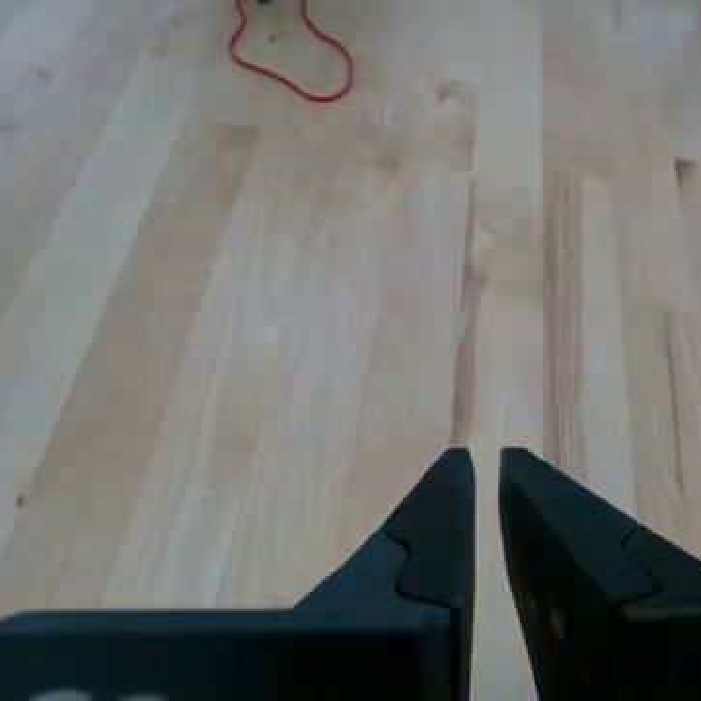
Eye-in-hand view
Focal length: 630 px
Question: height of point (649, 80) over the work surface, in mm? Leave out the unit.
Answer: 0

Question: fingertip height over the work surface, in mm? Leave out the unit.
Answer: 185

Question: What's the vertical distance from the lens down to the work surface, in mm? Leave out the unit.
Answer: 288

